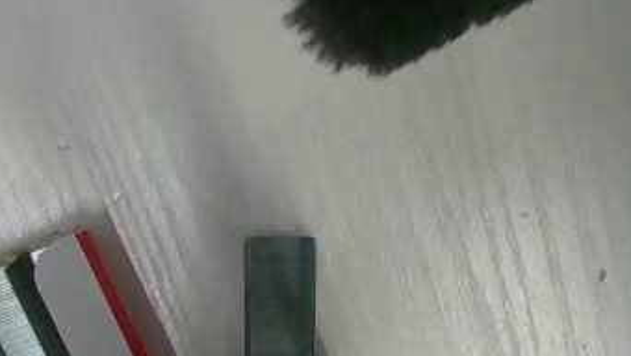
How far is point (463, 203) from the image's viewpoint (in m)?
0.146

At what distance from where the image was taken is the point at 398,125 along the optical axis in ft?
0.472

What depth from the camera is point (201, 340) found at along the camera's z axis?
14.6 centimetres

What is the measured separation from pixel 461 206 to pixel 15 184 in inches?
3.14

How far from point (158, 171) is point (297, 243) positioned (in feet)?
0.091

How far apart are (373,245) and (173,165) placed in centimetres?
3.9

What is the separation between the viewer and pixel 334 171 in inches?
5.68

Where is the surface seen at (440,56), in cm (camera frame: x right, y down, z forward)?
(2.1, -2.1, 14.3)

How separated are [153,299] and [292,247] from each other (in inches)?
1.08

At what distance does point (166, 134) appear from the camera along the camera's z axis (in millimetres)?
142

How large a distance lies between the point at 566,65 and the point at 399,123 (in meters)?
0.030

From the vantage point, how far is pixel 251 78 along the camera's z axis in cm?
14.2

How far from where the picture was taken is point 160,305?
14.5 cm

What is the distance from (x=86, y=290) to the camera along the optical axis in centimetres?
14.3

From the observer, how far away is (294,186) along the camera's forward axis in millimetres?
144

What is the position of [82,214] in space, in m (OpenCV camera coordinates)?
(-0.042, 0.007, 0.144)

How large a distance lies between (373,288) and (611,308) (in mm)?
45

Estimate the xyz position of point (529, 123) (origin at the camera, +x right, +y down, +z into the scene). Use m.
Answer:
(0.038, -0.009, 0.145)
